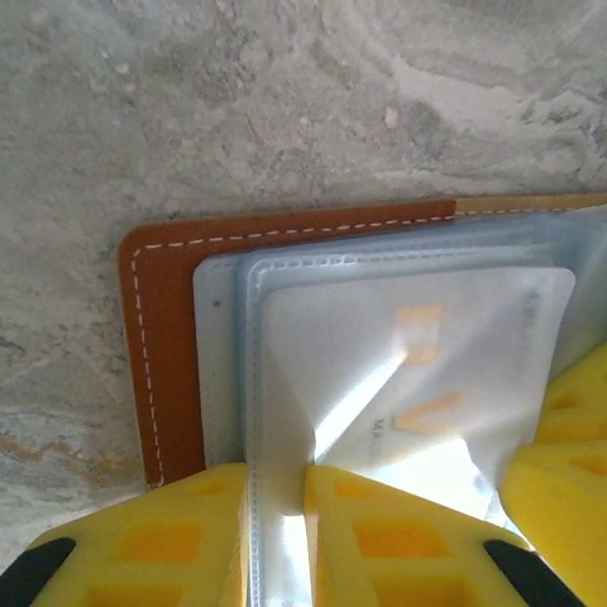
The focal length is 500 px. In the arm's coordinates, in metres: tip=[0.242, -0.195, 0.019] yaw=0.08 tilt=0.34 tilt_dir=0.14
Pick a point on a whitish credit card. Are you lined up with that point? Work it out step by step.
Whitish credit card: at (417, 368)
Where the gripper would land: (278, 490)
Offset right in the image ~ 0.025 m
Offset up in the image ~ 0.023 m
Image right, in the arm's axes = (cos(yaw), sin(yaw)) = (cos(0.08), sin(0.08)) = (0.997, 0.080)
Image up, in the arm's axes = (-sin(yaw), cos(yaw)) = (-0.080, 0.997)
Move = offset right * image right + offset up * image up = 0.025 * (0.997, 0.080) + 0.023 * (-0.080, 0.997) = (0.023, 0.025) m
Target = tip + move = (0.242, -0.195) + (0.023, 0.025) = (0.265, -0.170) m
Distance to move = sqrt(0.023**2 + 0.025**2) = 0.034 m
Lined up (within 0.02 m)? 0.034 >= 0.02, so no
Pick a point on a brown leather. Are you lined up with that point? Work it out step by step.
Brown leather: at (158, 354)
Where the gripper would land: (278, 490)
Offset right in the image ~ -0.019 m
Offset up in the image ~ 0.030 m
Image right, in the arm's axes = (cos(yaw), sin(yaw)) = (cos(0.08), sin(0.08)) = (0.997, 0.080)
Image up, in the arm's axes = (-sin(yaw), cos(yaw)) = (-0.080, 0.997)
Move = offset right * image right + offset up * image up = -0.019 * (0.997, 0.080) + 0.030 * (-0.080, 0.997) = (-0.021, 0.028) m
Target = tip + move = (0.242, -0.195) + (-0.021, 0.028) = (0.221, -0.167) m
Distance to move = sqrt((-0.021)**2 + 0.028**2) = 0.035 m
Lined up (within 0.02 m)? 0.035 >= 0.02, so no
